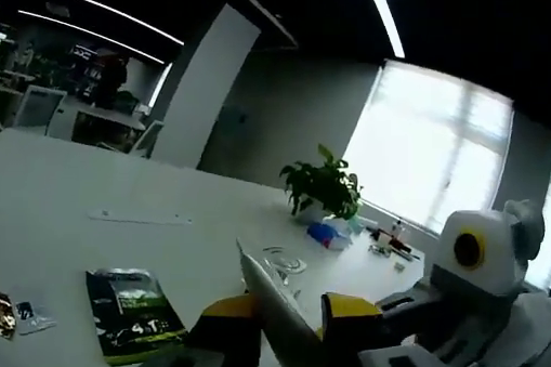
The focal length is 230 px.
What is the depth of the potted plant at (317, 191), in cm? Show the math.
True size: about 30.2 cm
Endpoints: (292, 208), (347, 173)
Size in pixels = sqrt((347 - 292)^2 + (208 - 173)^2) = 65 px
Distance = focal length * true size / size in pixels = 230 * 30.2 / 65 = 106.9 cm
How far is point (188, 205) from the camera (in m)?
0.652
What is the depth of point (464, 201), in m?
1.882
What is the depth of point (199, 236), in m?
0.500
